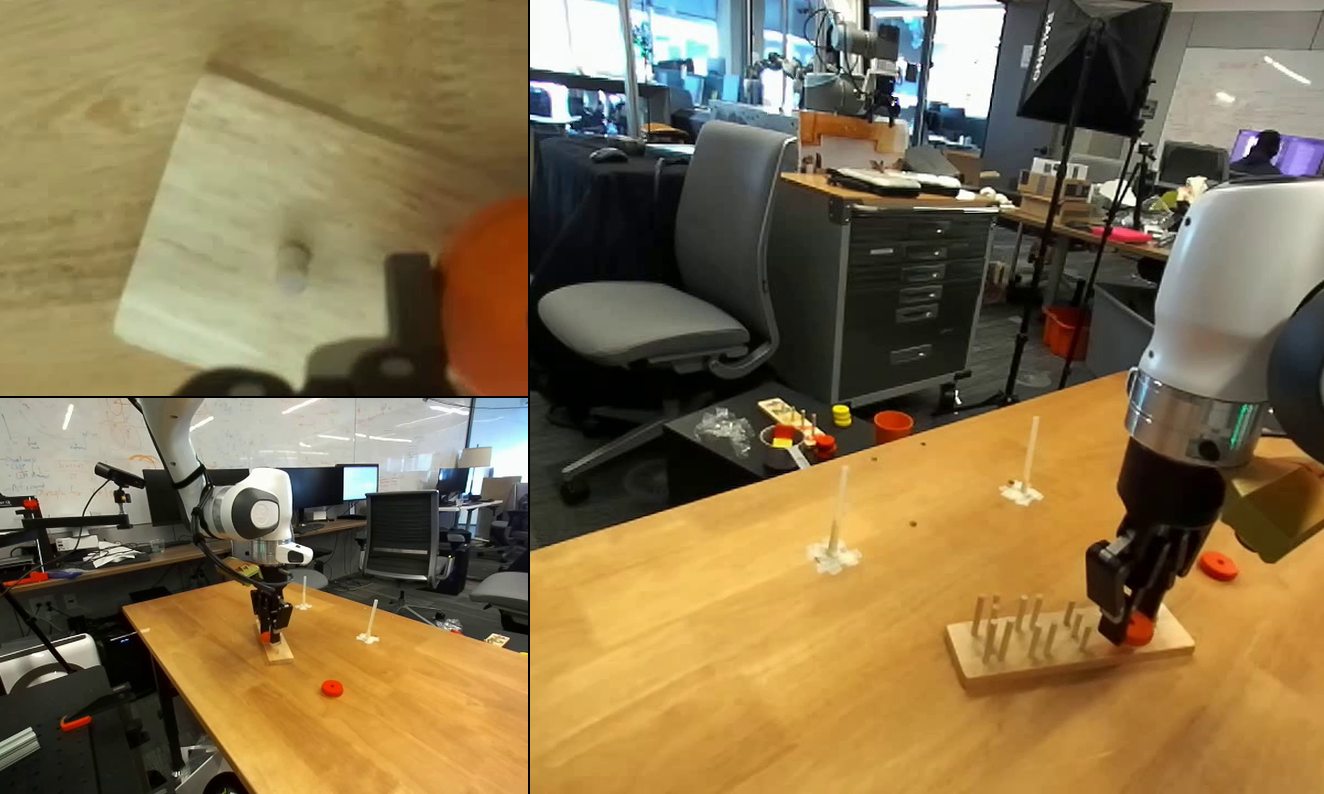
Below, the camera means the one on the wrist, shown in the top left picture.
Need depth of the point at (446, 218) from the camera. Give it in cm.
~18.3cm.
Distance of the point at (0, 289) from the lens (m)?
~0.204m.
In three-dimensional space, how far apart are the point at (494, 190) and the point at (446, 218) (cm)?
~1.0cm.
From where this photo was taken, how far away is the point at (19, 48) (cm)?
~19.0cm.
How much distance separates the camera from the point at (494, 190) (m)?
~0.182m.
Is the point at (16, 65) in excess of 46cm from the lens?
No.
